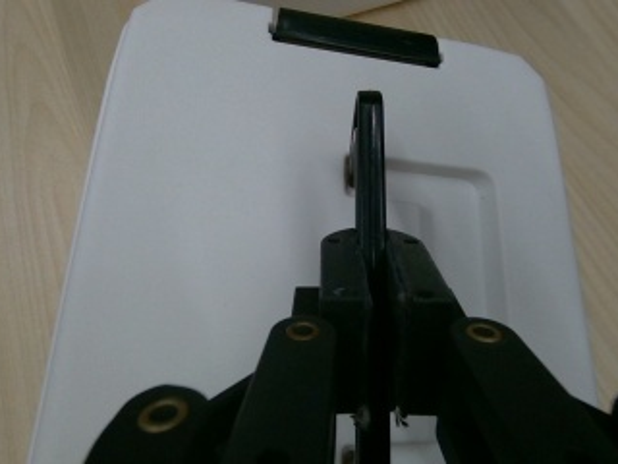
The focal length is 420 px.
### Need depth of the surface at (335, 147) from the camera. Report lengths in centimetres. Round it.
14 centimetres.

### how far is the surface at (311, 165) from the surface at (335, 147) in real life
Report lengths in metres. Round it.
0.01 metres.

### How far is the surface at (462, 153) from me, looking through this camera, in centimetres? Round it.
15 centimetres.

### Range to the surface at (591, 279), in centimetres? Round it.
20 centimetres.

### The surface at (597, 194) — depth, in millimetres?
215 millimetres.

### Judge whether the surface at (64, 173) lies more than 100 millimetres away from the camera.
Yes.

